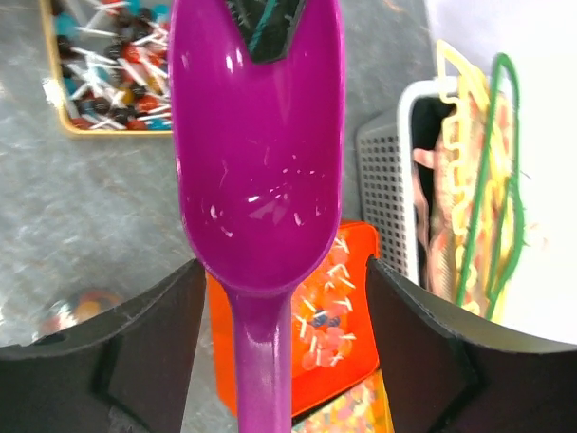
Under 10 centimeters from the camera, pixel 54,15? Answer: No.
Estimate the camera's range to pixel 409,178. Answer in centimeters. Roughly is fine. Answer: About 37 centimeters from the camera.
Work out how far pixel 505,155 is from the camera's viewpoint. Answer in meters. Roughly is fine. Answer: Roughly 0.45 meters.
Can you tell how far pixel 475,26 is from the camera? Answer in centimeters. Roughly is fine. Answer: I'd say 50 centimeters.
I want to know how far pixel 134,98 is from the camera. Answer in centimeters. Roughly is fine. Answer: About 30 centimeters from the camera.
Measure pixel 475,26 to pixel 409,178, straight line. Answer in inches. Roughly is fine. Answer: Approximately 11 inches.
